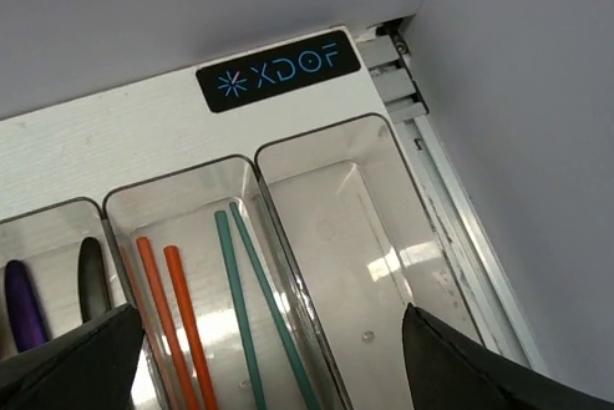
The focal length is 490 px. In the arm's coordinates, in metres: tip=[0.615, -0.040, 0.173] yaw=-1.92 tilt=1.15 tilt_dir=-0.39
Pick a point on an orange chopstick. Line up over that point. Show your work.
Orange chopstick: at (171, 251)
Spot straight below the gripper: (255, 353)
Error right in the picture ≈ -0.052 m
Error up in the picture ≈ 0.058 m
Picture right, in the arm's axes = (cos(yaw), sin(yaw)) = (cos(-1.92), sin(-1.92)) = (-0.342, -0.940)
Picture up, in the arm's axes = (-sin(yaw), cos(yaw)) = (0.940, -0.342)
Move = error right × picture right + error up × picture up = -0.052 × (-0.342, -0.940) + 0.058 × (0.940, -0.342) = (0.072, 0.029) m
Goal = tip + move = (0.615, -0.040) + (0.072, 0.029) = (0.687, -0.011) m
Length of the move = √(0.072² + 0.029²) = 0.078 m
Lined up before the move (within 0.02 m)? 0.078 ≥ 0.02, so no
